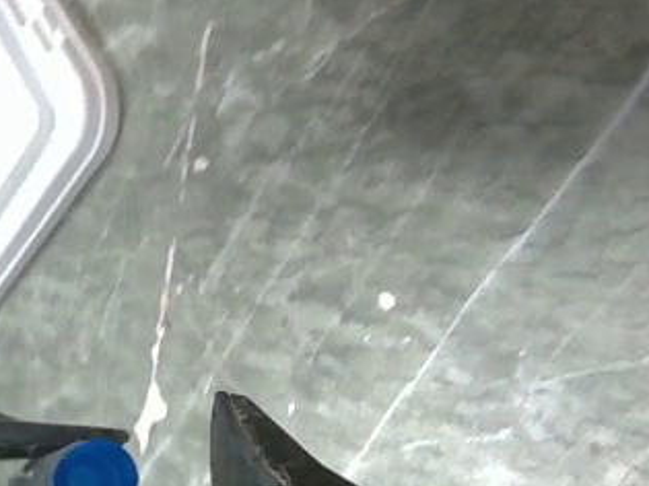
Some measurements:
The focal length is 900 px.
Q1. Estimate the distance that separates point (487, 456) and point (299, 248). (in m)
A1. About 0.111 meters.

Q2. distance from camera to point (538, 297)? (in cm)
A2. Roughly 32.9 centimeters.

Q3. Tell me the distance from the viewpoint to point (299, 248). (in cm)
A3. The camera is 38.6 centimeters from point (299, 248).

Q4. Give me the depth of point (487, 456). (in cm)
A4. I'd say 34.3 centimeters.

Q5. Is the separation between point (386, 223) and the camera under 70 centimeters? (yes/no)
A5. Yes.

